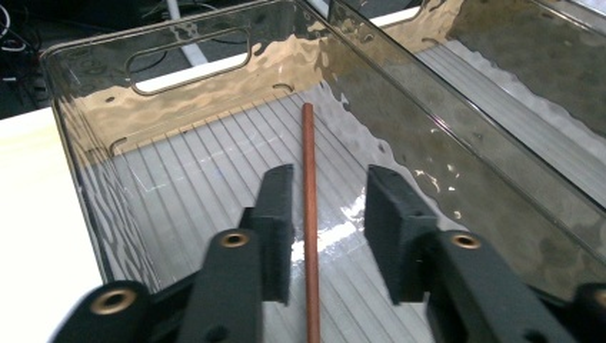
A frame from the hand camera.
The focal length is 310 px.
**Question:** Farther one, the point at (50, 145) or the point at (100, 257)?
**Answer:** The point at (50, 145)

**Question:** what depth is the point at (478, 96) at
In cm, please. Spell it out.
**Answer:** Twenty-eight centimetres

**Question:** Estimate the camera's range to the point at (316, 292). In cm, please. Spell it out.
**Answer:** Seventeen centimetres

**Question:** Can you tell how far the point at (562, 186) is from the camera? In cm, please. Spell it out.
**Answer:** Fourteen centimetres

**Question:** How much distance lies between the point at (50, 145) and the point at (47, 76), point to point? In cm, please. Spell it out.
**Answer:** Nine centimetres

**Question:** Check whether the distance from the camera to the point at (386, 125) is below 40 centimetres.
**Answer:** Yes

